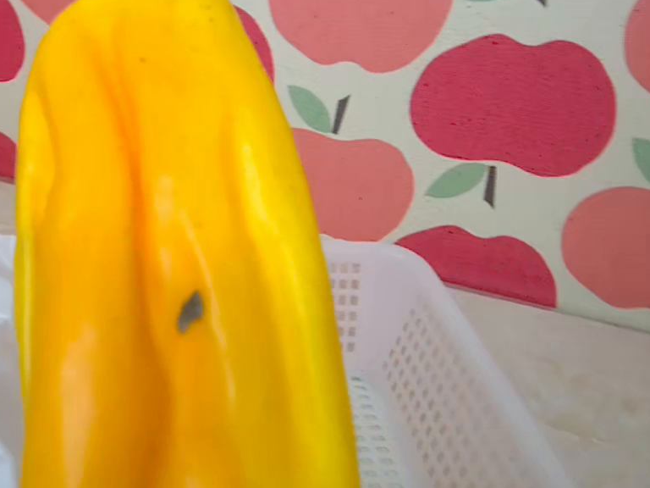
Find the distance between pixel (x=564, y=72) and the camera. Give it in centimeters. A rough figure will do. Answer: From the viewpoint of this photo, pixel (x=564, y=72) is 61 cm away.
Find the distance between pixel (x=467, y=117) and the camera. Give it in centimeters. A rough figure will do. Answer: From the viewpoint of this photo, pixel (x=467, y=117) is 64 cm away.
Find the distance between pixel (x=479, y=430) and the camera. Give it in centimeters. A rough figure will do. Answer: From the viewpoint of this photo, pixel (x=479, y=430) is 43 cm away.
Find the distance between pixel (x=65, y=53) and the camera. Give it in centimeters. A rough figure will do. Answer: From the viewpoint of this photo, pixel (x=65, y=53) is 7 cm away.
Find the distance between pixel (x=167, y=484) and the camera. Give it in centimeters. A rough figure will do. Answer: From the viewpoint of this photo, pixel (x=167, y=484) is 6 cm away.
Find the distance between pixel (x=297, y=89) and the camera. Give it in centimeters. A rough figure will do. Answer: From the viewpoint of this photo, pixel (x=297, y=89) is 65 cm away.
